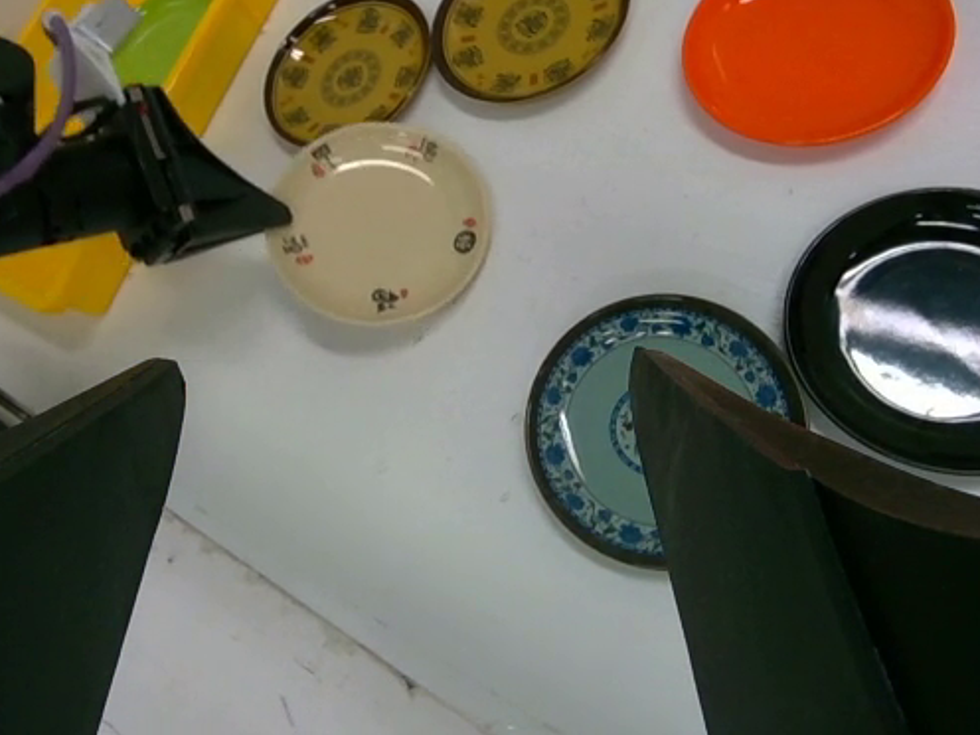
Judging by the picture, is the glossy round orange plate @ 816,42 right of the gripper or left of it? right
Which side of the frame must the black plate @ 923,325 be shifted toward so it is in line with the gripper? left
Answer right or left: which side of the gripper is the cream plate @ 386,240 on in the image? left
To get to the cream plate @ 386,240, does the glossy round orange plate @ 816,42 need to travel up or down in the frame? down
